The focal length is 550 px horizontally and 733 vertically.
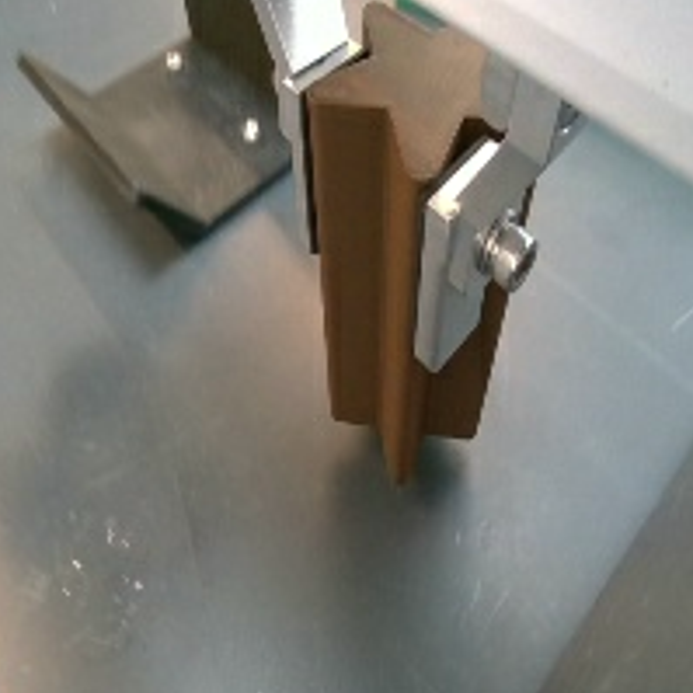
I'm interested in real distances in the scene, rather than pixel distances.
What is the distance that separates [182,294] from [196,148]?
74mm

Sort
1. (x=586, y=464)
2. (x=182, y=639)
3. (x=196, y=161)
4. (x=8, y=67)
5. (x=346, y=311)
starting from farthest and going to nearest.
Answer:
(x=8, y=67) → (x=196, y=161) → (x=586, y=464) → (x=182, y=639) → (x=346, y=311)

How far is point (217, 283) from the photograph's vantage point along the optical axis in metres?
0.254

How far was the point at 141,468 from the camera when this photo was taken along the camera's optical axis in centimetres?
21.0

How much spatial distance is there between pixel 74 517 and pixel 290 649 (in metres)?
0.091

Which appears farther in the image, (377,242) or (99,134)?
(99,134)

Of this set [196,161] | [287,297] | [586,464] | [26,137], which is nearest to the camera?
[586,464]

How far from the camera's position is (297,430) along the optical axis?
21.5cm

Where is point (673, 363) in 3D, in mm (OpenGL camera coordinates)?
(136, -5, -222)

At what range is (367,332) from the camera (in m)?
0.160

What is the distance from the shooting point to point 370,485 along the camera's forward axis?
0.661 ft

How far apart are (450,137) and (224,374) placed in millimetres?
141

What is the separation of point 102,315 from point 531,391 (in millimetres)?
189

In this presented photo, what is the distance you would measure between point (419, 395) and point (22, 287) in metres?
0.205

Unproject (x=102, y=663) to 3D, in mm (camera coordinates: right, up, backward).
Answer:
(-80, -78, -175)

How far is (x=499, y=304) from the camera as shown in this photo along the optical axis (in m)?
0.145

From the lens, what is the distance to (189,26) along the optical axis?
1.134ft

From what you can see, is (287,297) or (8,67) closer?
(287,297)

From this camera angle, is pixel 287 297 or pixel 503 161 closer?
pixel 503 161

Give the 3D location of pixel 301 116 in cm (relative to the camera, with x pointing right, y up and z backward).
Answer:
(-1.1, 4.2, -13.4)

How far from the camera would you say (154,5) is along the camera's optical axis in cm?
38.6

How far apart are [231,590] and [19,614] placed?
0.238 feet

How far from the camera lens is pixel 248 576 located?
0.187m
